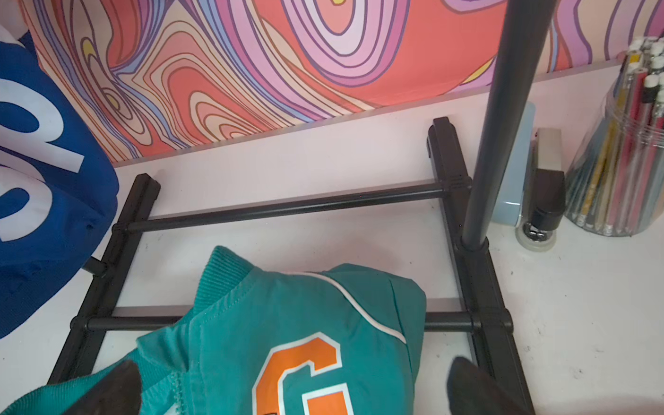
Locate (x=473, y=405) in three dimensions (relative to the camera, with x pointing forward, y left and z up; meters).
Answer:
(0.092, -0.037, -0.049)

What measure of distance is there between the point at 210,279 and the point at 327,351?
93 millimetres

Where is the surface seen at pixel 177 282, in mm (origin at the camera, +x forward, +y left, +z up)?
(491, 252, -113)

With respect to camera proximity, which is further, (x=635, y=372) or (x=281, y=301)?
(x=635, y=372)

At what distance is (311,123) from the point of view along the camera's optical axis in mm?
635

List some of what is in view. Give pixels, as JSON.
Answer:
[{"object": "clear jar", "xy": [622, 186]}]

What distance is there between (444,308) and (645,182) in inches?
8.52

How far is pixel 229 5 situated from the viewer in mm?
468

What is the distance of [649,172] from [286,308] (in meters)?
0.35

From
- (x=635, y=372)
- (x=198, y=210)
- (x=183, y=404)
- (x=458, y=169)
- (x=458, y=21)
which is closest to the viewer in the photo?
(x=183, y=404)

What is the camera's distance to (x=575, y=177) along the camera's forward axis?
38.5 centimetres

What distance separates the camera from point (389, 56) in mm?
539

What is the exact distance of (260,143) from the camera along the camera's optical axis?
24.33 inches

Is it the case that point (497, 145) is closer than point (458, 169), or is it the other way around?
point (497, 145)

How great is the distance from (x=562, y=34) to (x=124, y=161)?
88.8cm

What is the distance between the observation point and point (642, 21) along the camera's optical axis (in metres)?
0.50

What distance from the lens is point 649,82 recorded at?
265 mm

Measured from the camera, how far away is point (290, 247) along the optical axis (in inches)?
18.81
